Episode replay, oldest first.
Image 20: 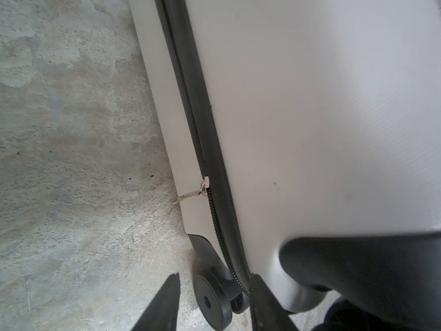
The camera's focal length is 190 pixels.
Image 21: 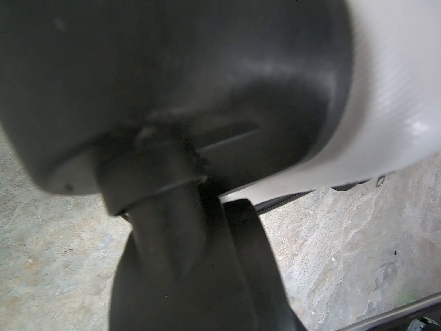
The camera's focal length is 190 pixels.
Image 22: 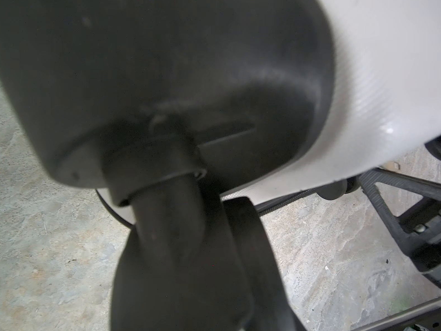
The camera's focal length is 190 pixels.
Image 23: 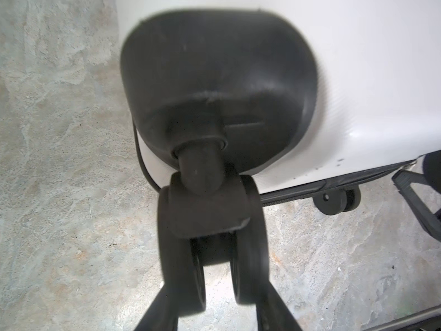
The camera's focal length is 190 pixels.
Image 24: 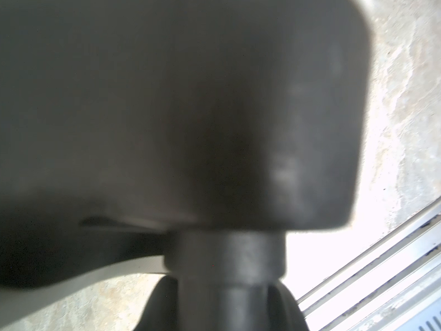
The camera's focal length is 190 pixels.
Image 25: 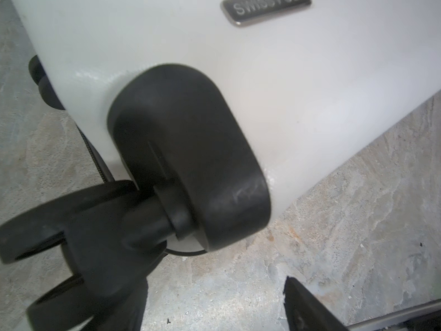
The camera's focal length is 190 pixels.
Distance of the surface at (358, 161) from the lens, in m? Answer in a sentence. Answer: The photo places the surface at (358, 161) at a depth of 0.380 meters.
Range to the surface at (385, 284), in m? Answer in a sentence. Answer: The estimated depth of the surface at (385, 284) from the camera is 0.318 meters.
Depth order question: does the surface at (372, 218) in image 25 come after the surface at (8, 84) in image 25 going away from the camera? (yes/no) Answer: yes
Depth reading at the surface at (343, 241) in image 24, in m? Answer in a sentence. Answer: By my estimate, the surface at (343, 241) in image 24 is 0.255 meters from the camera.
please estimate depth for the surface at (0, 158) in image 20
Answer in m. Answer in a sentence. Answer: Along the camera's viewing axis, the surface at (0, 158) in image 20 is 0.148 meters out.
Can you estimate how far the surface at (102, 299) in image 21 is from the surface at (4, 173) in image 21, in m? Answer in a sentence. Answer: As the crow flies, the surface at (4, 173) in image 21 to the surface at (102, 299) in image 21 is 0.179 meters.
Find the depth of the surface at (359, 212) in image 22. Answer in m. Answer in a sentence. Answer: Seen from the camera, the surface at (359, 212) in image 22 lies at a depth of 0.340 meters.
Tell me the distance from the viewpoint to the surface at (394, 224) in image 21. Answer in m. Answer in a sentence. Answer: The photo places the surface at (394, 224) in image 21 at a depth of 0.337 meters.
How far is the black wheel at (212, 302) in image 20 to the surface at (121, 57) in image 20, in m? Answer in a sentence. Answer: The estimated distance from the surface at (121, 57) in image 20 to the black wheel at (212, 302) in image 20 is 0.277 meters.
